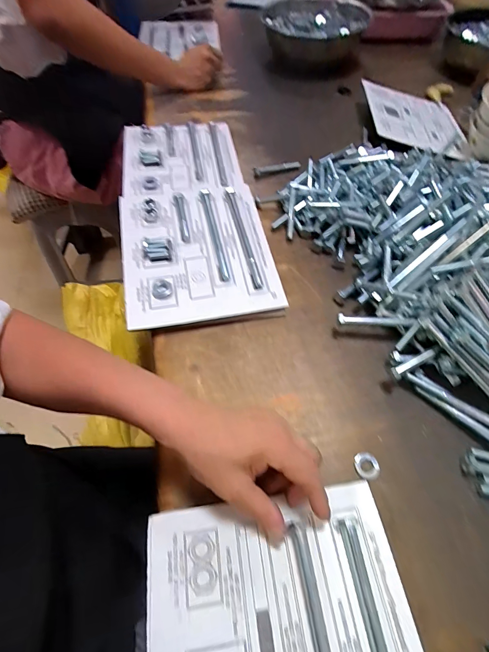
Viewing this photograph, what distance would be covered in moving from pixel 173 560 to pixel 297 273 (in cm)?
35.2

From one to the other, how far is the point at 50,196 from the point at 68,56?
0.374 metres

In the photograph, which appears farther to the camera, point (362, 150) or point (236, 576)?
point (362, 150)

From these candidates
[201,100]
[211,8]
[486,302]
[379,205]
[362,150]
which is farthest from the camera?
[211,8]

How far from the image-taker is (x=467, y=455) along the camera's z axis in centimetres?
32.6

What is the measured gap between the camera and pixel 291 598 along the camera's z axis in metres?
0.255

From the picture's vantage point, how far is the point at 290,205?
0.503 metres

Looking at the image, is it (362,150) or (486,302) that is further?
(362,150)

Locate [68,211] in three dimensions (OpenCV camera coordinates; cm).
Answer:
(-48.3, -31.3, 92.3)

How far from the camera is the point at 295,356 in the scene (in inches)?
15.55

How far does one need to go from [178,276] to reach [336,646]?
0.377 meters

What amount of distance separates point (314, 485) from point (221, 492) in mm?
72

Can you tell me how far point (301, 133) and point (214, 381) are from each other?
25.90 inches

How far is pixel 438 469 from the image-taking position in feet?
1.077

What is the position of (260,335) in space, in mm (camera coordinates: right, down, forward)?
(20, 12, 411)

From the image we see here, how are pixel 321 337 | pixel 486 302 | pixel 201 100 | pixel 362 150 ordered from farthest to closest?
pixel 201 100 → pixel 362 150 → pixel 321 337 → pixel 486 302

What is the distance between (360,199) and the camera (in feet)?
1.577

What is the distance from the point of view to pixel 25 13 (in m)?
0.529

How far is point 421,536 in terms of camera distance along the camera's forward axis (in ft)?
0.986

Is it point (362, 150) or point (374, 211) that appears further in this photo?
point (362, 150)

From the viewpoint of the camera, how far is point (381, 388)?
37.6 cm

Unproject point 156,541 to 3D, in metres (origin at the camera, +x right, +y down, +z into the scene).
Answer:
(-0.071, 0.173, 0.270)

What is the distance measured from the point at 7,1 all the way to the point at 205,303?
581 millimetres
